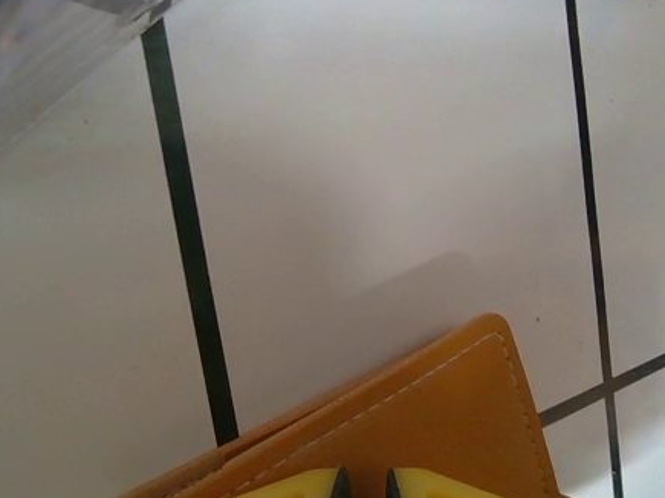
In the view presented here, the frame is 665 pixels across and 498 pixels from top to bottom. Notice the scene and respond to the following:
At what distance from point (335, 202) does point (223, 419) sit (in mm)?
42

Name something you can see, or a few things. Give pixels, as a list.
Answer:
- clear box [38, 12]

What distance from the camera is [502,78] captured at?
13.1 cm

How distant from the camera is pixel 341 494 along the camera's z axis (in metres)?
0.083

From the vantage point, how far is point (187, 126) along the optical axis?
9.6cm

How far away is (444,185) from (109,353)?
0.232ft

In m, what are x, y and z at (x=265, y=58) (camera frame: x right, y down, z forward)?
(-0.011, -0.032, 0.103)

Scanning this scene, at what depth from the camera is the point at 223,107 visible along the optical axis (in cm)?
9.9

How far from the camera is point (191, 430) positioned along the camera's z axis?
0.315 ft

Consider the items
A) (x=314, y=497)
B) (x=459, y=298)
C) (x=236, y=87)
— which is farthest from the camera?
(x=459, y=298)

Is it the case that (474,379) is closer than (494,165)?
Yes

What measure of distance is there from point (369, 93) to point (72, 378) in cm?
7.0

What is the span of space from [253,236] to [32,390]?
4.0cm

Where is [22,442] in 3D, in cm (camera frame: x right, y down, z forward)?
(-4.3, 2.7, 8.4)

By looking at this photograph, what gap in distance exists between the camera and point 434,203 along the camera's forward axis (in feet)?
0.399

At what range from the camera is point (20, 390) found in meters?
0.084

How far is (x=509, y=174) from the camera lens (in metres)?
0.133

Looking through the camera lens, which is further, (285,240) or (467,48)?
(467,48)
